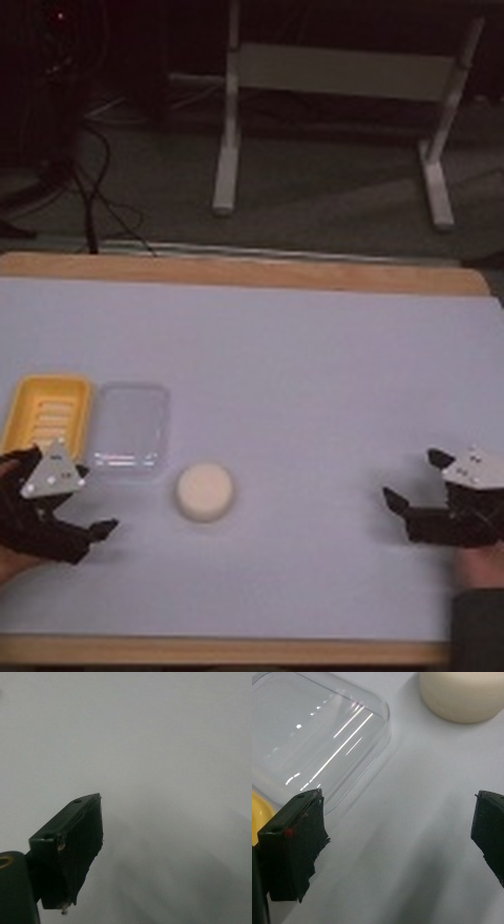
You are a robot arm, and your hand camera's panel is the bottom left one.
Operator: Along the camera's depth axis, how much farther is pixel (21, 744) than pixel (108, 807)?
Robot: 41 mm
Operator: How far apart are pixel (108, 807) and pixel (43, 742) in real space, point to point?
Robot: 84 mm
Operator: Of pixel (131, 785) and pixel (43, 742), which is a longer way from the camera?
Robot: pixel (43, 742)
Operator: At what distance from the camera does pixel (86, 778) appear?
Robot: 166 mm
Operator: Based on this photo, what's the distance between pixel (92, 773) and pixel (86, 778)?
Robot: 6 mm
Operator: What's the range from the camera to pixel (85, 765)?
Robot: 174 mm
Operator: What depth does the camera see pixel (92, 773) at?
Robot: 169 mm
